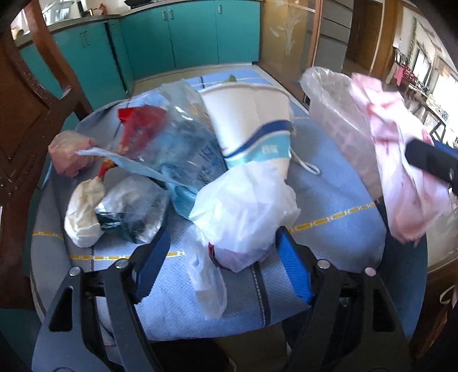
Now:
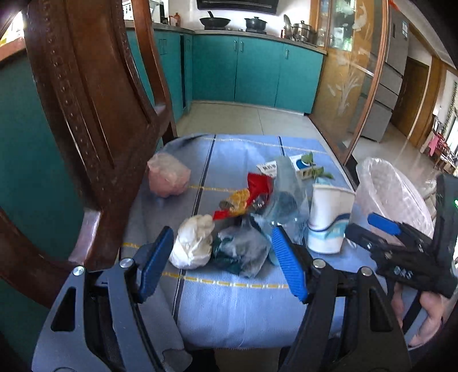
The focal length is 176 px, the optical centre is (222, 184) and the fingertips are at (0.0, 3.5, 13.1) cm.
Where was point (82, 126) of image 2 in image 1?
out of view
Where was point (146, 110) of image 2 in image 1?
[43, 99]
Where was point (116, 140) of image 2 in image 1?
[12, 137]
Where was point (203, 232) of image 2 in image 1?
[90, 198]
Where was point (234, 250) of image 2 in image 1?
[111, 209]
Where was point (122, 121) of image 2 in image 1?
[16, 118]
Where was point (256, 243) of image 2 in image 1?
[140, 194]
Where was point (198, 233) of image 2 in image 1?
[86, 200]
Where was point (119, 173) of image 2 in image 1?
[16, 165]
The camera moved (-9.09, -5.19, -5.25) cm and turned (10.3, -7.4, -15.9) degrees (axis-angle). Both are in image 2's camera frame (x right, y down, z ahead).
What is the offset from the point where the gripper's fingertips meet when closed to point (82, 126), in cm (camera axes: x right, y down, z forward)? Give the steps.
Same point in image 1: out of view, so can't triangulate
Depth by eye ≈ 11.7 cm
Right of the camera ≈ -12.8 cm
Down from the camera ≈ -5.2 cm
Offset = (right, down, depth) - fingertips = (-12.8, -5.2, 11.7) - (0.0, 3.5, 13.1) = (-12.8, -8.7, -1.4) cm
Between the fingers? no
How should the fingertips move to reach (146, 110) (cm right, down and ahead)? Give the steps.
Same point in image 1: (43, 99)
Lens distortion: too large to triangulate
Depth by eye ≈ 24.8 cm
Right of the camera ≈ -12.2 cm
Down from the camera ≈ -11.8 cm
Offset = (right, down, depth) - fingertips = (-12.2, -11.8, 24.8) - (0.0, 3.5, 13.1) = (-12.2, -15.3, 11.7) cm
Between the fingers? no
